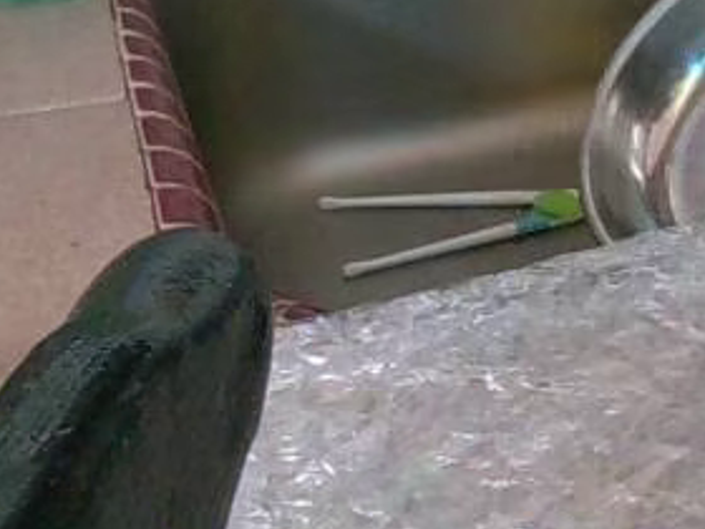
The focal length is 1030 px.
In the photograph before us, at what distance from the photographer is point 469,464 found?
16.4 cm

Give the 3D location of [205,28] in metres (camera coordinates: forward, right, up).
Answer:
(0.462, -0.064, 0.105)

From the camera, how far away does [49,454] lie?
0.070 m

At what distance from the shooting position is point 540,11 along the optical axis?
52.9 centimetres

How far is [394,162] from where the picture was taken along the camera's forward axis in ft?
1.797

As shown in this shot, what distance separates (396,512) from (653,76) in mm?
236

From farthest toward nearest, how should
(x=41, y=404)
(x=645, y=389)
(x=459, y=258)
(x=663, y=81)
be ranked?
1. (x=459, y=258)
2. (x=663, y=81)
3. (x=645, y=389)
4. (x=41, y=404)

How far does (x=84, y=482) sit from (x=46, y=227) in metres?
0.204

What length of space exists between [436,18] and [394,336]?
1.184ft

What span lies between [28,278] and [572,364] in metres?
0.132

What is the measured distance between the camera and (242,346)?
0.095 meters

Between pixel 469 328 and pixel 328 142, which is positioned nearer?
pixel 469 328

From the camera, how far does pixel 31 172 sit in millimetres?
285

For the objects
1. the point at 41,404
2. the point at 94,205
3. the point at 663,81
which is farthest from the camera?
the point at 663,81

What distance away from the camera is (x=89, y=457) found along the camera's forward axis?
0.230 ft

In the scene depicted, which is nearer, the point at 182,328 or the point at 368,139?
the point at 182,328

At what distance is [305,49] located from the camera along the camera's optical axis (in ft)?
1.659

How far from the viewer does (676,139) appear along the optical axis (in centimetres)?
33.7

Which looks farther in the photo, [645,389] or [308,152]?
[308,152]

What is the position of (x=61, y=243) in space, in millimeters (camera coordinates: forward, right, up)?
(257, -69, 5)

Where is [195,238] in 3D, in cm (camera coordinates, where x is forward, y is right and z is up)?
(10.0, -1.5, 0.3)

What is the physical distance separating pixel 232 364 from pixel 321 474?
77 mm

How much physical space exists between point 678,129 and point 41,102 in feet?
0.672
